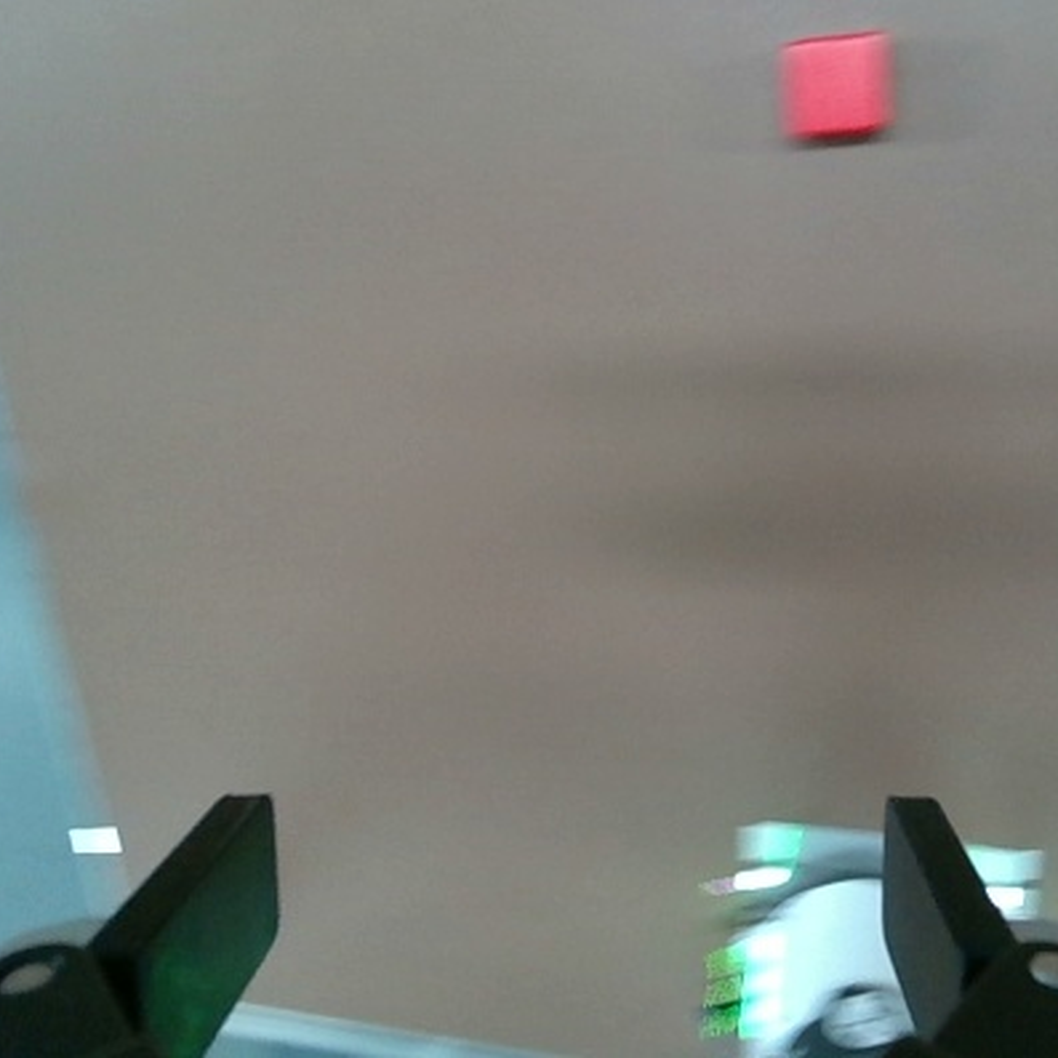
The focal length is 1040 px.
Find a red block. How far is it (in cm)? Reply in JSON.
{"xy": [838, 78], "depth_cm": 55.7}
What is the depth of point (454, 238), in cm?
65.5
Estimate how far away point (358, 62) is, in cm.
62.9
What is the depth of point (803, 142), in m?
0.593
